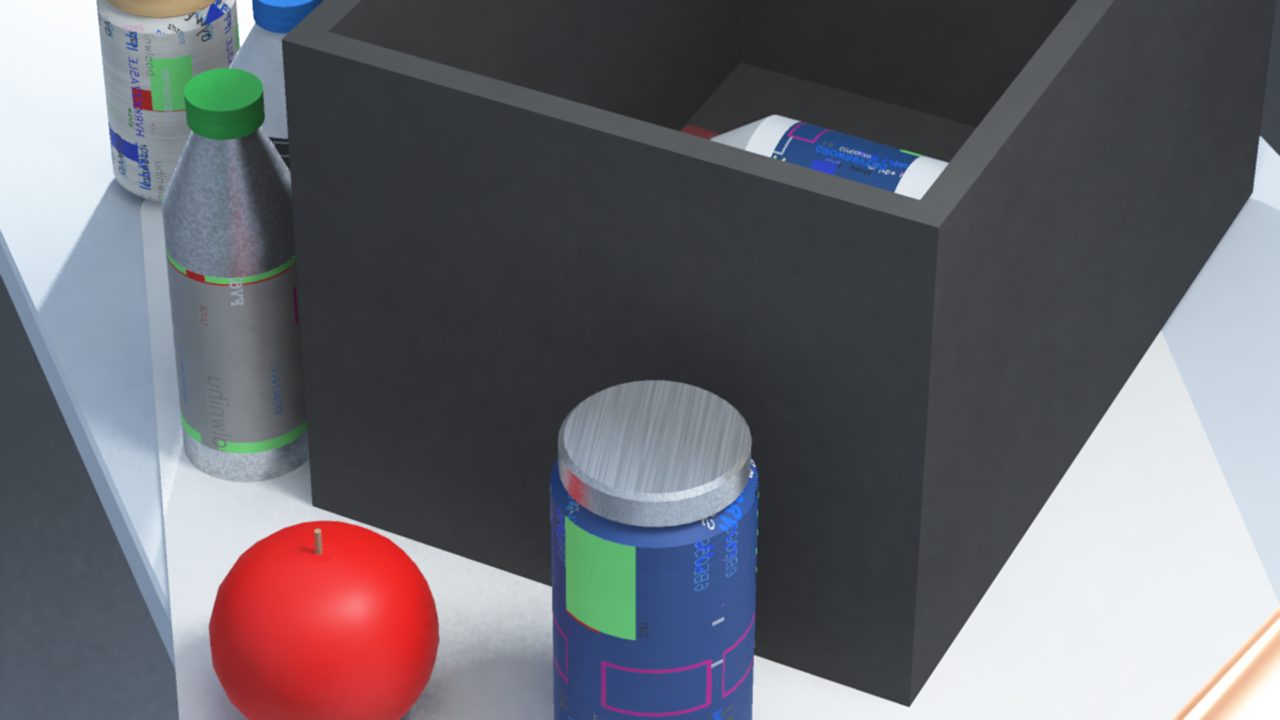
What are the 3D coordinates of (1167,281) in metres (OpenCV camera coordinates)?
(0.222, -0.033, 1.586)

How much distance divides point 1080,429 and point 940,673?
14.8 centimetres

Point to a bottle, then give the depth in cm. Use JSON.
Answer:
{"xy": [234, 287], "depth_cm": 145.8}

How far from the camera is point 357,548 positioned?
1367 mm

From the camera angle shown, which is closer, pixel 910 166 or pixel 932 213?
pixel 932 213

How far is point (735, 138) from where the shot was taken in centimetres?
161.7

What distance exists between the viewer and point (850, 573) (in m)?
1.39

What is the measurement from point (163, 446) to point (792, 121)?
12.03 inches

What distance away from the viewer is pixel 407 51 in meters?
1.44

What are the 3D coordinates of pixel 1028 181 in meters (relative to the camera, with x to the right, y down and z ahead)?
(0.140, -0.064, 1.360)

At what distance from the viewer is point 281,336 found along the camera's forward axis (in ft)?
4.86

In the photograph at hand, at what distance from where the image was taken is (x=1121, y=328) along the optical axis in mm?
1539

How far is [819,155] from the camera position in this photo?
5.241ft

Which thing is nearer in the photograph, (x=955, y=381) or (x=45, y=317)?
(x=955, y=381)

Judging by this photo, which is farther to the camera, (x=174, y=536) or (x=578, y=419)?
(x=174, y=536)

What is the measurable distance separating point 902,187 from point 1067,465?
14.4cm

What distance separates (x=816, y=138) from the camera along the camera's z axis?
5.267ft
